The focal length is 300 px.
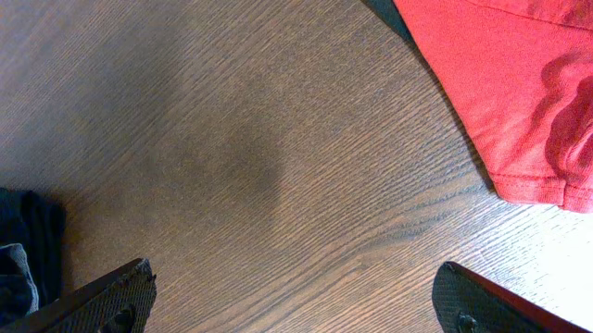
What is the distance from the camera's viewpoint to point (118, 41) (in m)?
0.263

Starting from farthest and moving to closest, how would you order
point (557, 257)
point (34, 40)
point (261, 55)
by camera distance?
point (34, 40), point (261, 55), point (557, 257)

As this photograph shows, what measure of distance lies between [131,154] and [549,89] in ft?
0.990

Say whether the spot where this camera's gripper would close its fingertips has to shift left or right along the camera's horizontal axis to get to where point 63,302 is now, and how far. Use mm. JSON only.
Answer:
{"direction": "left", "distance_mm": 49}

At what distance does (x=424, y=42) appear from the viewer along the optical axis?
191mm

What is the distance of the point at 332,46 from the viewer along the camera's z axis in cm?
21.5

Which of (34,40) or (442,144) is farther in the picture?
(34,40)

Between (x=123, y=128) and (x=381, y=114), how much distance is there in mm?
215

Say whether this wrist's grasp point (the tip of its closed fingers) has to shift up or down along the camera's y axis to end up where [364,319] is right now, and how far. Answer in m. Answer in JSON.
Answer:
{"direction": "down", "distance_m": 0.072}

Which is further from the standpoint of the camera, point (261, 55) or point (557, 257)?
point (261, 55)

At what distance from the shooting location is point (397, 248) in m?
0.201

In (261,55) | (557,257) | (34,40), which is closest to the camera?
(557,257)

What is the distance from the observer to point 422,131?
19.9 centimetres

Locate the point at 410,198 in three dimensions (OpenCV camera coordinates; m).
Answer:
(0.078, 0.022, 0.200)

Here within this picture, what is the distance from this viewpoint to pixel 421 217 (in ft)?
0.649

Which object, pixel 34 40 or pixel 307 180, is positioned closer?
pixel 307 180

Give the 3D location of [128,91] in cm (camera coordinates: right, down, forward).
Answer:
(-14.4, -6.5, 25.9)

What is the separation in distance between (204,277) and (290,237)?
79mm

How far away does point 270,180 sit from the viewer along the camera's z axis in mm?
225

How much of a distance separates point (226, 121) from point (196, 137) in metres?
0.029

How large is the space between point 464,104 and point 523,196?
6.4cm

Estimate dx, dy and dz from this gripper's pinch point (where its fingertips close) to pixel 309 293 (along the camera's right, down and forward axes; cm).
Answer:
(1.2, 5.8, 12.1)

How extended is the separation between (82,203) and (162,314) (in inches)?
4.88

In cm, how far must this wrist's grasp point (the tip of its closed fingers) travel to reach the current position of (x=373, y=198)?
12.4

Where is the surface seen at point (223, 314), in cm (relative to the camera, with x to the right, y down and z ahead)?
(-5.5, 11.6, 23.3)

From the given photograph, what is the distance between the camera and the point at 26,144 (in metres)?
0.290

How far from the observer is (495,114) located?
179mm
